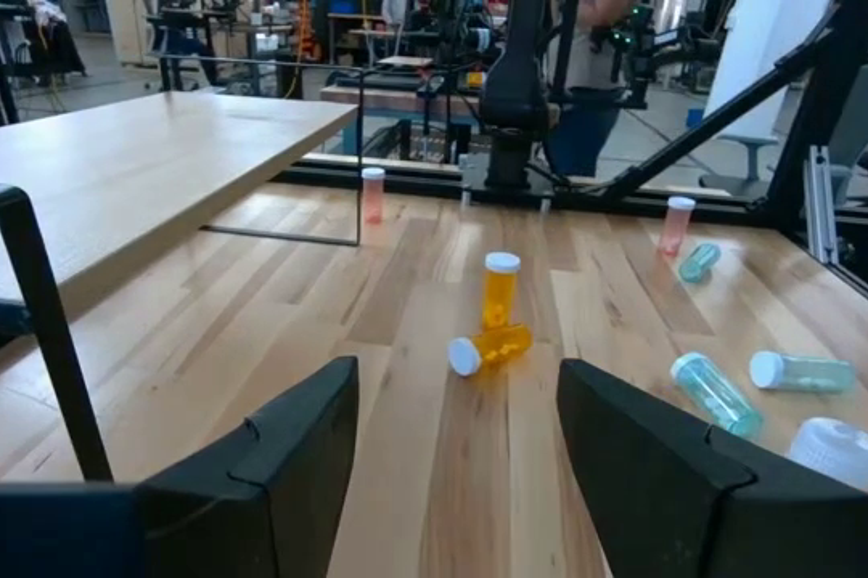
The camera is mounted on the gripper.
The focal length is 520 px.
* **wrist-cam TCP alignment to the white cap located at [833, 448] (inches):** right 7.4 / down 3.9
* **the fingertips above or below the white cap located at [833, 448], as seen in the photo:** above
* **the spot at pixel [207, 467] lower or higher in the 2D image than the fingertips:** lower
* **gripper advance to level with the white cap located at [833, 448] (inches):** 4.4
